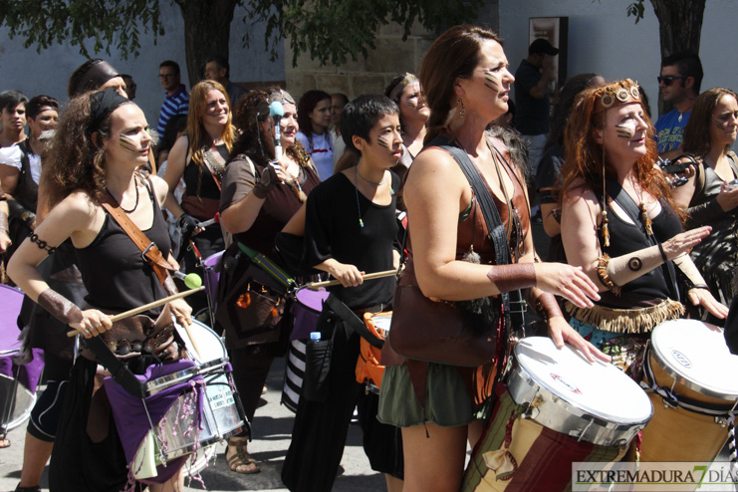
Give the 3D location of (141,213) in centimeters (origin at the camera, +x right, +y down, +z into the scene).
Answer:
(-94, -13, 374)

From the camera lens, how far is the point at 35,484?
405cm

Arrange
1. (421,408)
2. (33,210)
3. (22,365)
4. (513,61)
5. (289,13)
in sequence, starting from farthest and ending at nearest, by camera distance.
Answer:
(513,61) > (289,13) > (33,210) > (22,365) > (421,408)

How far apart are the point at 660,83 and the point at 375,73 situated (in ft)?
14.6

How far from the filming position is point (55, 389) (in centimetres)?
401

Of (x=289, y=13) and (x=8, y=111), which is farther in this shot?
(x=289, y=13)

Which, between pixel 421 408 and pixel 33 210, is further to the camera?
pixel 33 210

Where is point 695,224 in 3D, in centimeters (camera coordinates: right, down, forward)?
(180, -12, 498)

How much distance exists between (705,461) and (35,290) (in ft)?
8.43

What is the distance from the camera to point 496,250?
2.75 meters

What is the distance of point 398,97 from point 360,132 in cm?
162

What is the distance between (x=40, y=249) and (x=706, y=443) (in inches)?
101

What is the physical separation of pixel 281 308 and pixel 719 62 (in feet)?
19.0

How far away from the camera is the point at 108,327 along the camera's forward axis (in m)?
3.40

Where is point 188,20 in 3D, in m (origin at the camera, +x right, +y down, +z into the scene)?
(-2.00, -2.50, 10.04)

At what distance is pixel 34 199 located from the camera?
20.3 feet

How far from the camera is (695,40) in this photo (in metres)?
7.29

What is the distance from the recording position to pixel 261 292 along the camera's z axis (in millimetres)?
4648

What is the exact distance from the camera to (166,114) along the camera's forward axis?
33.4 feet

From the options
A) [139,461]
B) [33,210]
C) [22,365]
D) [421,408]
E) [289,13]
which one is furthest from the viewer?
[289,13]

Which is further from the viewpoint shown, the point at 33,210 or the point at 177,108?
the point at 177,108

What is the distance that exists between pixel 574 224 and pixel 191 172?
3.22m

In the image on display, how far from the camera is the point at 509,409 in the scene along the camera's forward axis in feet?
8.55
